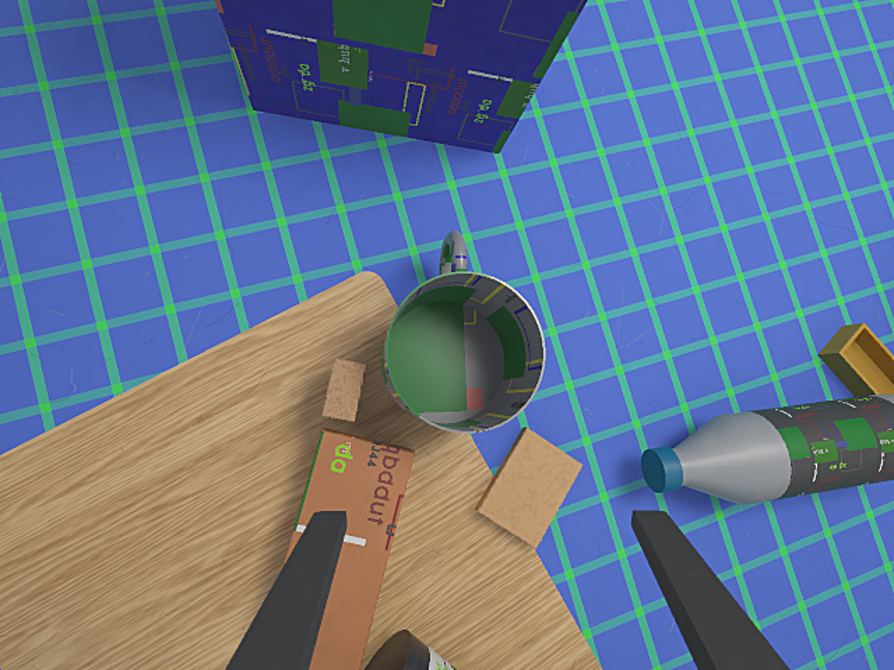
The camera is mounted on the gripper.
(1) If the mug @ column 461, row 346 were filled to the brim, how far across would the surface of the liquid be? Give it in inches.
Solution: 3.6 inches
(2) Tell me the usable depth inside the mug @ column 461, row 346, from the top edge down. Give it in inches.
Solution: 3.1 inches
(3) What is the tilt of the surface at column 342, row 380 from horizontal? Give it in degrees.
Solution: 0 deg
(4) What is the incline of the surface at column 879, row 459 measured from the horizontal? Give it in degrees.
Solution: 18 deg
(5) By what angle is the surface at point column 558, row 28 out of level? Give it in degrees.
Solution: 90 deg
